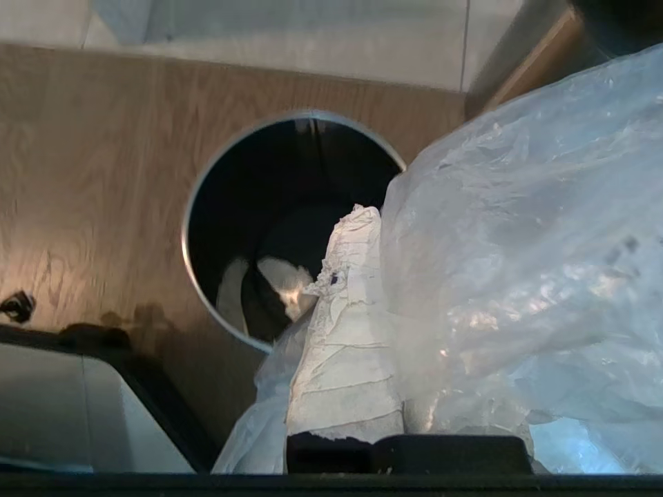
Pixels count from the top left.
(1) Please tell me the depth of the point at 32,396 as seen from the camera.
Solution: About 40.9 centimeters
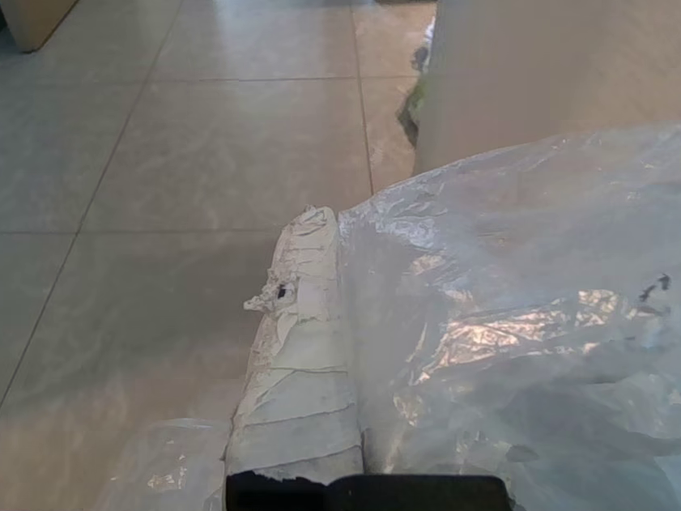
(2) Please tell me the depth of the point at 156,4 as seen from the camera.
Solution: About 186.0 centimeters
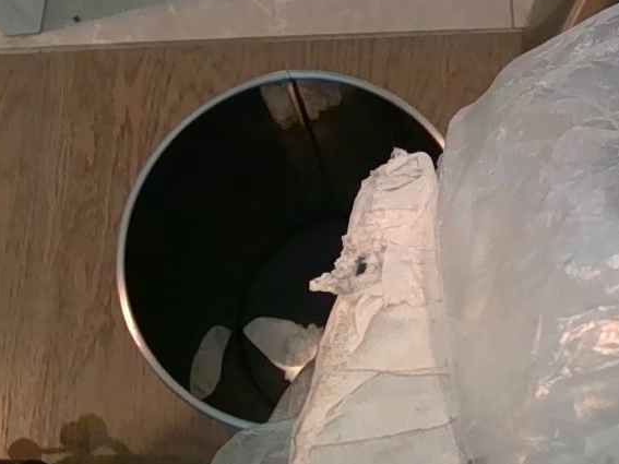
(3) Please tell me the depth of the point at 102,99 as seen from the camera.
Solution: About 77.1 centimeters
